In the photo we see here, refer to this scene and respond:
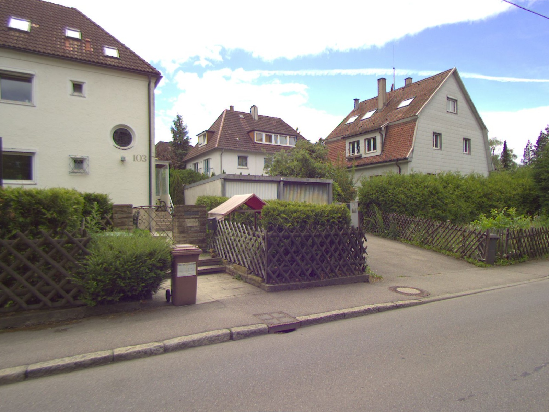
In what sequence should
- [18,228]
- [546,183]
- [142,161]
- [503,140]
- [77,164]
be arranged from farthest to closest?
[503,140] → [546,183] → [142,161] → [77,164] → [18,228]

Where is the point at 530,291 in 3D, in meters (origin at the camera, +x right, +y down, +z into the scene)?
(5.20, 1.68, 6.91)

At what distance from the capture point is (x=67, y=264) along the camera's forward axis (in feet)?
16.5

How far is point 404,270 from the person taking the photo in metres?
8.80

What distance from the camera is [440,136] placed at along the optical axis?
84.7 ft

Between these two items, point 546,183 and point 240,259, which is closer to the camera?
point 240,259

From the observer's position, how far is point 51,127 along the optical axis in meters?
13.0

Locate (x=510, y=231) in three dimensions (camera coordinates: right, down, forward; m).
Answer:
(7.32, 0.75, 10.53)

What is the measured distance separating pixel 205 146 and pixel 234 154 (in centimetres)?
331

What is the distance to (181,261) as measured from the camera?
5.30m

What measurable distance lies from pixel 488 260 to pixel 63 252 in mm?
11084

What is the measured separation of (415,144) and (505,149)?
57.2m

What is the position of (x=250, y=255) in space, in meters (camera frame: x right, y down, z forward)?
(-0.47, 0.95, 6.77)

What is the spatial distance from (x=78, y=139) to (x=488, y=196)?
1943 cm

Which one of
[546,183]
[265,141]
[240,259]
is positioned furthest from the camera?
[265,141]

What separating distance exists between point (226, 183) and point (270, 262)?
365 inches

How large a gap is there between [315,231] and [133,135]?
10828mm

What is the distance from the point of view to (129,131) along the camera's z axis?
1450 centimetres

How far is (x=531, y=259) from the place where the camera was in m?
11.2

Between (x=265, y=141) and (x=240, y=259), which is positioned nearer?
(x=240, y=259)

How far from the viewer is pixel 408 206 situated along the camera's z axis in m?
14.6

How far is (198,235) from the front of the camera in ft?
29.8

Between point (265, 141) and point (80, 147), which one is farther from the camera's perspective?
point (265, 141)
